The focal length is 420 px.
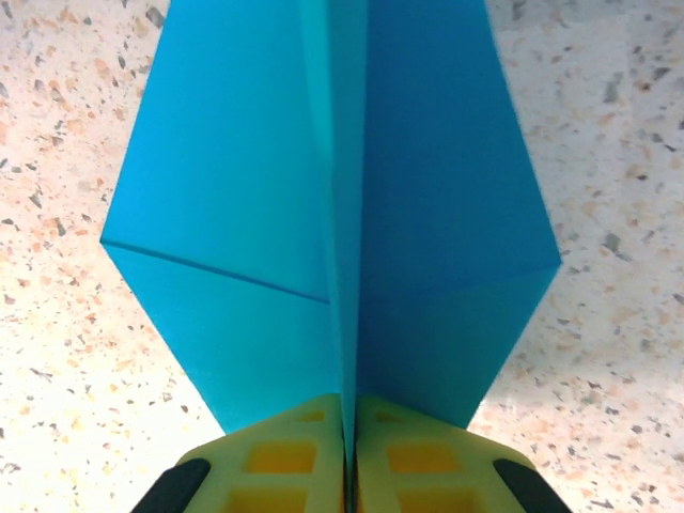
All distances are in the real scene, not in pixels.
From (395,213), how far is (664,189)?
0.192ft

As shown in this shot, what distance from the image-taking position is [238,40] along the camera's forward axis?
3.03 inches

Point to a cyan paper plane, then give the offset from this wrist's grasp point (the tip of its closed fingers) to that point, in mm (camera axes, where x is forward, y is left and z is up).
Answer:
(246,203), offset (-11, 20, 46)

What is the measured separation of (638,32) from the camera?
0.082 m

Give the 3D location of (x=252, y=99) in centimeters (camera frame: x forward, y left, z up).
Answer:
(7.8, 1.7, 3.0)

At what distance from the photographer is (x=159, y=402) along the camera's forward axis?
0.375 feet

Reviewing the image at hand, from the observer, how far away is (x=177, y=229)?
84 millimetres

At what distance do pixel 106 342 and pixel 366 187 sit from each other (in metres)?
0.083

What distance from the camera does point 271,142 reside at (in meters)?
0.079

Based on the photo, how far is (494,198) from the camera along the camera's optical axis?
0.081 m

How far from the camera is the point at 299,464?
0.070m

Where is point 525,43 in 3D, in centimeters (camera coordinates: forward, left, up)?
(8.4, -3.7, 4.4)

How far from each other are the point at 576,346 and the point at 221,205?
8.6 cm

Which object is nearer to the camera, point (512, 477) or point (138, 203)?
point (512, 477)

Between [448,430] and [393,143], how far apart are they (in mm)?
52

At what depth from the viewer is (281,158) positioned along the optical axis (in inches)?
3.13

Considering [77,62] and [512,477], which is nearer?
[512,477]

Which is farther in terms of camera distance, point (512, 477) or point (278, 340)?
point (278, 340)
